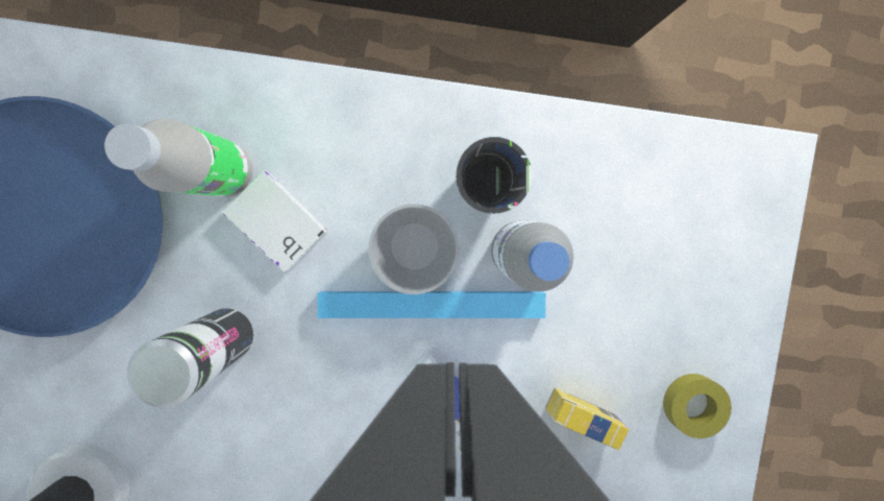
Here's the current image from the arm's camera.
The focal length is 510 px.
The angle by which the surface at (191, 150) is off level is 66°.
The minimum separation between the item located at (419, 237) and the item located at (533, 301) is 0.5 inches.
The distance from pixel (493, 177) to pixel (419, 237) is 3.7 inches.
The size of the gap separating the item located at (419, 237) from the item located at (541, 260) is 1.4 inches.
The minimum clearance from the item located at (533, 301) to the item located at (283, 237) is 1.4 inches.
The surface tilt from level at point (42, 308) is 16°.
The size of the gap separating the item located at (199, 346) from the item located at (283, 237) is 2.4 inches.
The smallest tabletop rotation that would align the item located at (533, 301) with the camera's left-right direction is 0°.
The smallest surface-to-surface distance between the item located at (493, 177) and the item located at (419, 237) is 0.9 inches.
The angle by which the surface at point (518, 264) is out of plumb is 34°.
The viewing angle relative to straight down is 5°.
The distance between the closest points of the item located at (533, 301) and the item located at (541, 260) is 0.5 inches.
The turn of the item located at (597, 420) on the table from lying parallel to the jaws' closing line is 24°.
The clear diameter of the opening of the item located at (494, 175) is 2.2 inches.
